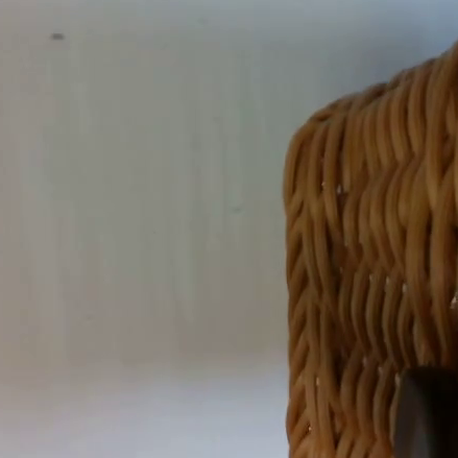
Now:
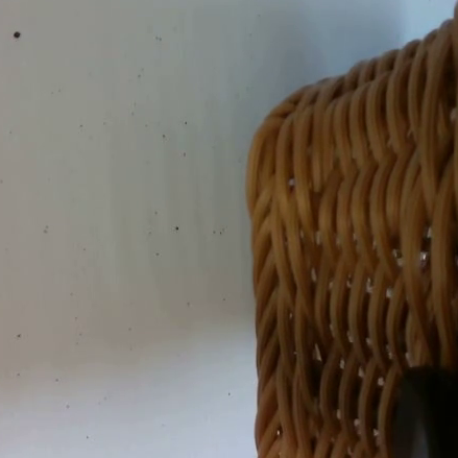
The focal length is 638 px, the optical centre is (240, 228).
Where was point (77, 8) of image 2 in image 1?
[129, 6]
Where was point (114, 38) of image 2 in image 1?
[168, 30]
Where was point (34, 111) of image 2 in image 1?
[93, 110]
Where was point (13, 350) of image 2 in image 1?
[87, 332]
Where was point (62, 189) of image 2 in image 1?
[124, 182]
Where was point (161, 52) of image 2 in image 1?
[217, 39]
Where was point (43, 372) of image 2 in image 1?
[116, 352]
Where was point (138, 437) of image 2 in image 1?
[213, 412]
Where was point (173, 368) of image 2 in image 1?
[246, 348]
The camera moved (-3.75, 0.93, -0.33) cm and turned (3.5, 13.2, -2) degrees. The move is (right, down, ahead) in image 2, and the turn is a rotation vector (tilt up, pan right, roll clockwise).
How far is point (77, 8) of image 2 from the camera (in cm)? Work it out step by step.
Match in image 1: (129, 6)
Lens distortion: small
Corrected for the turn = (129, 6) rotated by (-3.5, -13.2, 2) degrees = (-20, 29)
Parallax in x = -20 - 77 = -97 px
Pixels from centre = -20 - 240 = -260 px
Depth = (focal length * move right - pixels from centre * move ahead) / parallax = (638 * (-3.75) - (-260) * (-0.33)) / (-97) = (-2392.5 - 85.8) / (-97) = -2478.3 / (-97) = 25.5 cm
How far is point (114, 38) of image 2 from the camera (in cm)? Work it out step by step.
Match in image 1: (168, 30)
Lens distortion: small
Corrected for the turn = (168, 30) rotated by (-3.5, -13.2, 2) degrees = (22, 58)
Parallax in x = 22 - 114 = -92 px
Pixels from centre = 22 - 240 = -218 px
Depth = (focal length * move right - pixels from centre * move ahead) / parallax = (638 * (-3.75) - (-218) * (-0.33)) / (-92) = (-2392.5 - 71.94) / (-92) = -2464.44 / (-92) = 26.8 cm
